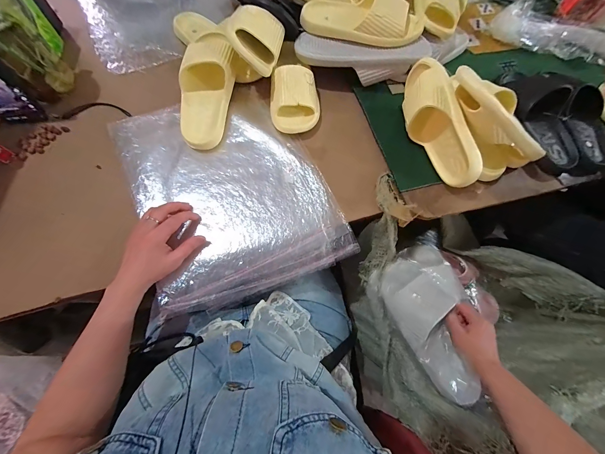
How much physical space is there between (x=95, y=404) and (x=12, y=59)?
566 mm

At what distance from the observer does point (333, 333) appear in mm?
514

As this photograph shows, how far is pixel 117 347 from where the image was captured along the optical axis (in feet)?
1.218

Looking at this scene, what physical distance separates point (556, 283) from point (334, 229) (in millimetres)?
599

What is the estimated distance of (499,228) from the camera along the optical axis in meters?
0.870

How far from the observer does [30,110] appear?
1.549ft

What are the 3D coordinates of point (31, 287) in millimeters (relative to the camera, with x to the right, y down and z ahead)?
(-504, 112, 479)

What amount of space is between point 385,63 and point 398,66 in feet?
0.095

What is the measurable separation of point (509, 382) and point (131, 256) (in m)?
0.600

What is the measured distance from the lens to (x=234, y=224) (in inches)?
18.06

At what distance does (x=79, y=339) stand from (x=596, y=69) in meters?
1.251

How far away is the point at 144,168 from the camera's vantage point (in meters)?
0.468

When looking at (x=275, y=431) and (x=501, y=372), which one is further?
(x=501, y=372)

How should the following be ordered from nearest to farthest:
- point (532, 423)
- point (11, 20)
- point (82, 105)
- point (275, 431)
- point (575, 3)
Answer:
point (275, 431) < point (532, 423) < point (11, 20) < point (82, 105) < point (575, 3)

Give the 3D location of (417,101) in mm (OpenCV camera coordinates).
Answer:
(214, -234, 482)

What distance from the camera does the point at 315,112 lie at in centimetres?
53.4

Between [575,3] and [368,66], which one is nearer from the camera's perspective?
[368,66]

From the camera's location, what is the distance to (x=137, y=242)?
0.384 meters

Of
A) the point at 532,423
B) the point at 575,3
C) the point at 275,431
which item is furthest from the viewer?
the point at 575,3

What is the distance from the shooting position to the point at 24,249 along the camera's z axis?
44.7 cm

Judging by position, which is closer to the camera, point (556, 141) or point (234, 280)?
point (234, 280)

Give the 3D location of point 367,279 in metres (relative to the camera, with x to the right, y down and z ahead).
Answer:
(0.138, 0.110, 0.545)

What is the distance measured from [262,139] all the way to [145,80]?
298mm
